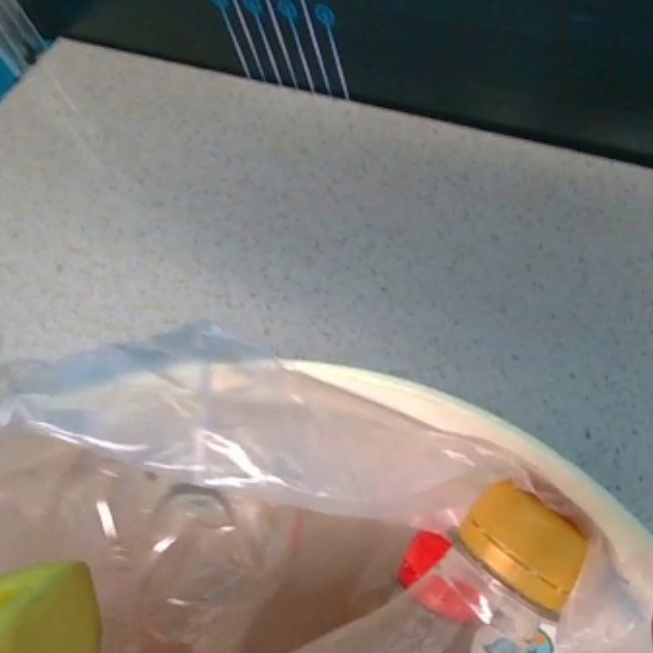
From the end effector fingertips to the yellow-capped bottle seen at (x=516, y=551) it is 3.4 in.
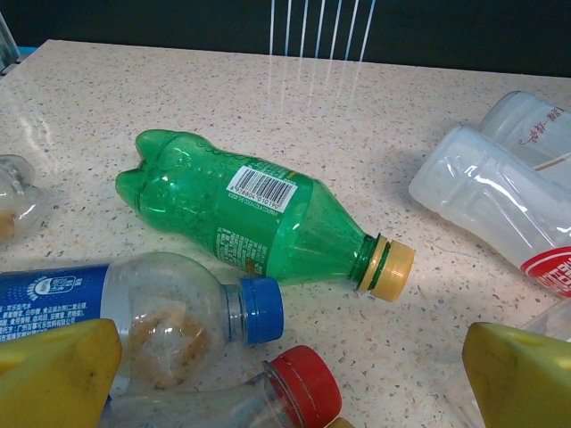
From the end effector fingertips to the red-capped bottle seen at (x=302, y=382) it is 1.7 in.
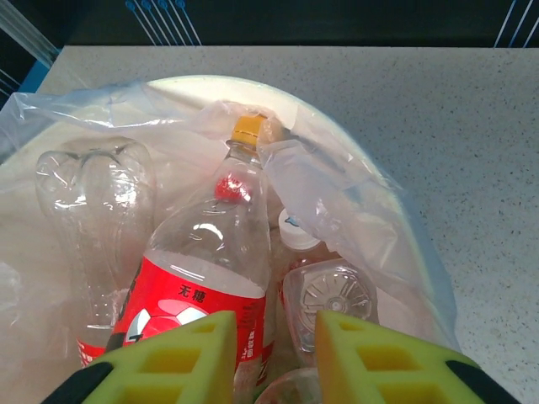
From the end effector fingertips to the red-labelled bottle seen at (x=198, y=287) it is 2.7 in.
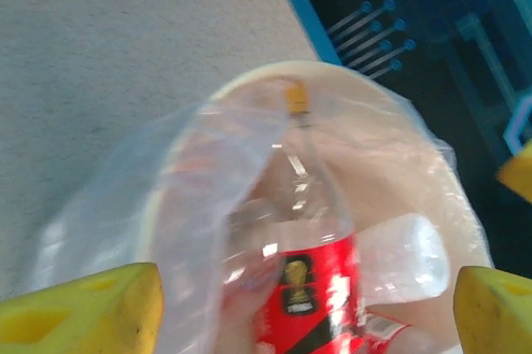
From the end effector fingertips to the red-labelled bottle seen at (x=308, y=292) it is 5.6 in.
